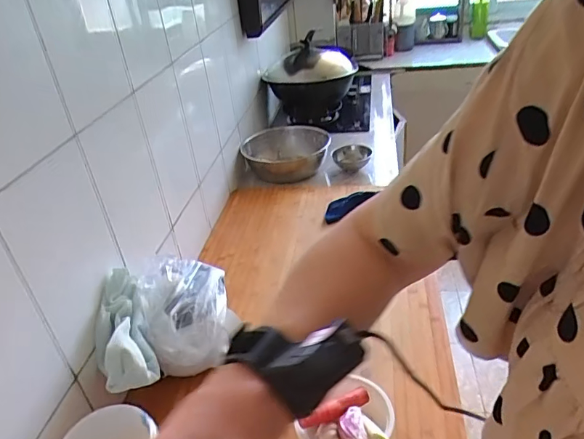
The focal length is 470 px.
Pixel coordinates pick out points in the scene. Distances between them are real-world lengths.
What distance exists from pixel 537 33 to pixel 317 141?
1.52 meters

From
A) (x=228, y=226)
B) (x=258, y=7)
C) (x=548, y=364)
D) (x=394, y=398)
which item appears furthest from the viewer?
(x=258, y=7)

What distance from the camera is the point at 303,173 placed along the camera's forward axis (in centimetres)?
156.8

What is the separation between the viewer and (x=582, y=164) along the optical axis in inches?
9.71

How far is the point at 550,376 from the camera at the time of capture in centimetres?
28.2

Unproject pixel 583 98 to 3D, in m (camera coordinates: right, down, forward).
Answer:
(0.147, -0.061, 0.234)

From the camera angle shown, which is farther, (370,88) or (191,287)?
(370,88)

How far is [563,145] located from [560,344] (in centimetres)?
11.7

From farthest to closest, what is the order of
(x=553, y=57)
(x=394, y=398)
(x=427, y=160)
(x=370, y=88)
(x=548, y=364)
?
(x=370, y=88) > (x=394, y=398) > (x=427, y=160) > (x=548, y=364) > (x=553, y=57)

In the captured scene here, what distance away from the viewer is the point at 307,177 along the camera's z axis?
1587 mm

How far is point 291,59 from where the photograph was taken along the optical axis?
6.592ft

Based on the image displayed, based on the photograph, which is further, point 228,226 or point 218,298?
point 228,226

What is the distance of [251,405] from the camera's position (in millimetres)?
280

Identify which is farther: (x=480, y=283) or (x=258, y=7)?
(x=258, y=7)

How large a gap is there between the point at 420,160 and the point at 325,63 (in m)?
1.76

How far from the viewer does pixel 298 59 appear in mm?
2010

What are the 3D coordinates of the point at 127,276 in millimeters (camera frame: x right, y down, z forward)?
(-279, 97, 790)

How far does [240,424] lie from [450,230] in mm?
189

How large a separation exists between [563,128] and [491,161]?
46 millimetres

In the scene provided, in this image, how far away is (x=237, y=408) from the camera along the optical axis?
0.28 m

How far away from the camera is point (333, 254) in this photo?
367 millimetres

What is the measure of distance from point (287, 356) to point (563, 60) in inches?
8.56

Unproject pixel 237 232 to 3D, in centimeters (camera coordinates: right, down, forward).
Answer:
(-14.3, 3.4, 123.2)
